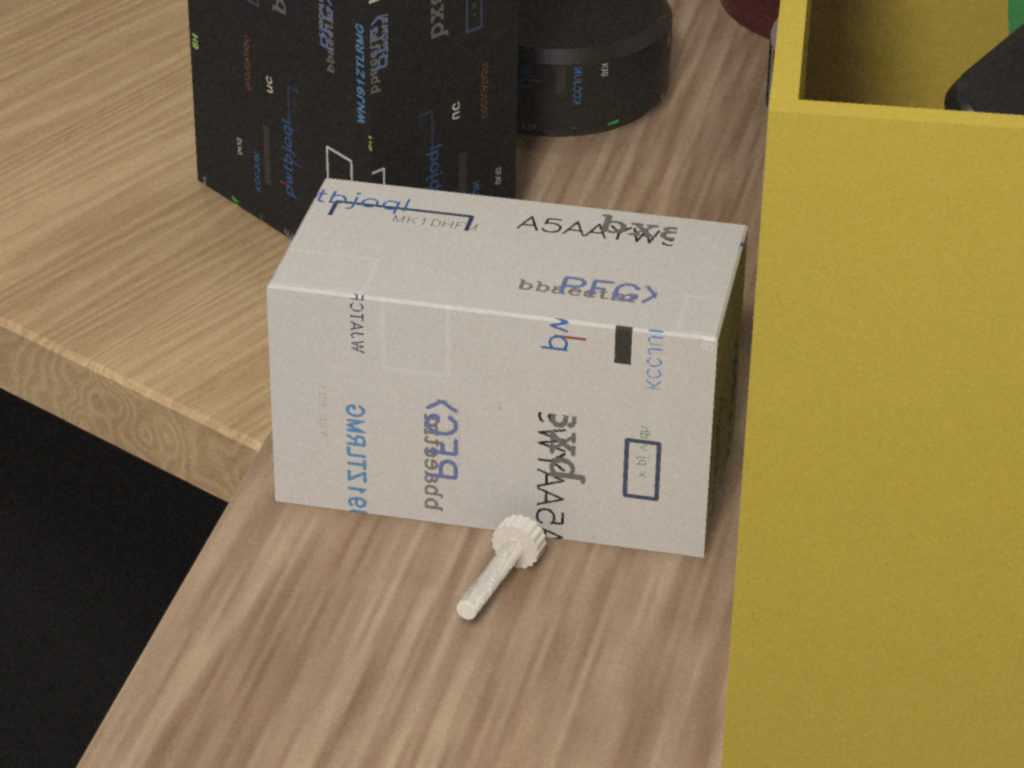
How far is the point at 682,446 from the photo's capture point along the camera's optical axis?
764mm

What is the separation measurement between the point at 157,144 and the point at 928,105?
0.895 ft

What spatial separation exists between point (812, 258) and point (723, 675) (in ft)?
0.692

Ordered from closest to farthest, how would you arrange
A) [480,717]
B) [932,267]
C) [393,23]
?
[932,267], [480,717], [393,23]

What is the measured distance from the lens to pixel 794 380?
573mm

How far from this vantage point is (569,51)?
97.6 cm

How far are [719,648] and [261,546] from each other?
135 millimetres

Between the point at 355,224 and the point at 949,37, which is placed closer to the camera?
the point at 355,224

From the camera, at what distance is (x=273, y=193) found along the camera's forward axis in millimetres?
928

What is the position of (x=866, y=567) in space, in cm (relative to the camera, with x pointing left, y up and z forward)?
(-7.7, -4.0, 59.7)

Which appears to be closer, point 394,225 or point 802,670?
point 802,670

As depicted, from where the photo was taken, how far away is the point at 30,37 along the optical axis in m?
1.059

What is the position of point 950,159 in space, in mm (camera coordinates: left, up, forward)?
(-86, 44, 541)

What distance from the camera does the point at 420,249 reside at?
0.781 m

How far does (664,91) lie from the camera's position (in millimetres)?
1012

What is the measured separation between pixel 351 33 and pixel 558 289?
141mm

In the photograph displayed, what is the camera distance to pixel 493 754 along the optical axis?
2.339ft
